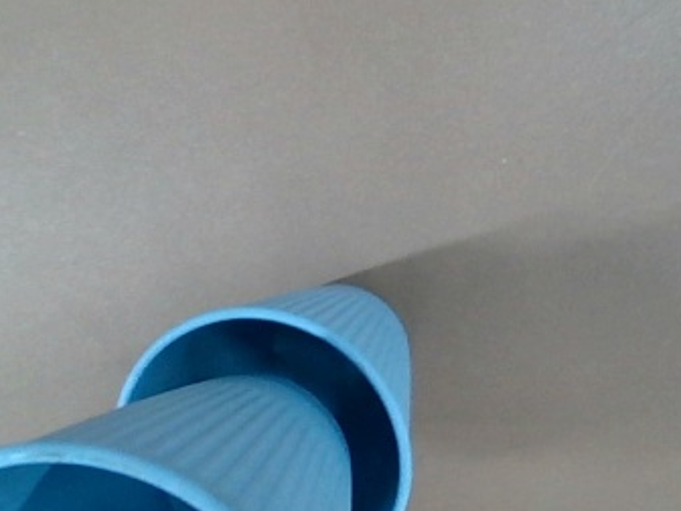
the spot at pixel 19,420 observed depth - 34 cm
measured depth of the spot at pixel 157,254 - 31 cm
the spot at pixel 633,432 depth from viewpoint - 29 cm
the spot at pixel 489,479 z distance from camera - 30 cm
